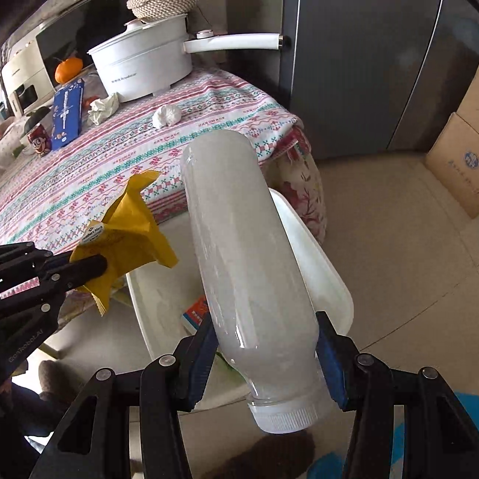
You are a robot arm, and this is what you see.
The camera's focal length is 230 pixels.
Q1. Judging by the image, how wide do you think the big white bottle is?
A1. 44 mm

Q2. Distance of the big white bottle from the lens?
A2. 96 mm

